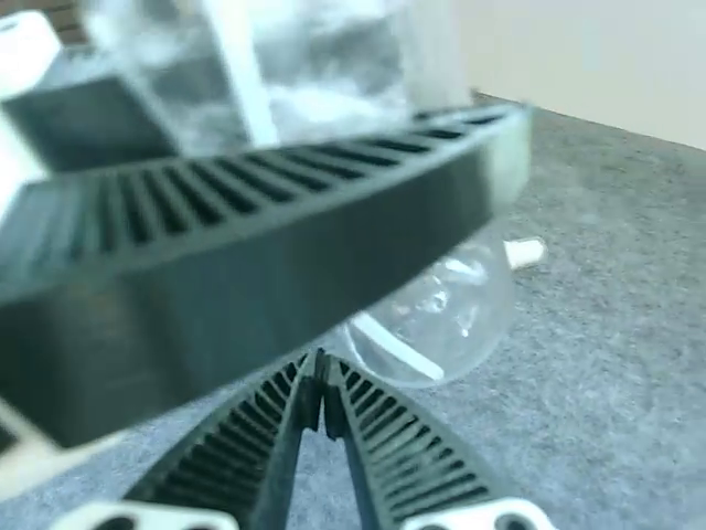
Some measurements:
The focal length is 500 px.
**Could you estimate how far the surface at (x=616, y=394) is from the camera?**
24.3 centimetres

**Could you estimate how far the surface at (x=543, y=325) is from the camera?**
27.5 centimetres

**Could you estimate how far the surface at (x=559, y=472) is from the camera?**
21.6 centimetres

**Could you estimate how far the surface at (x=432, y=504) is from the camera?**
7.9 centimetres

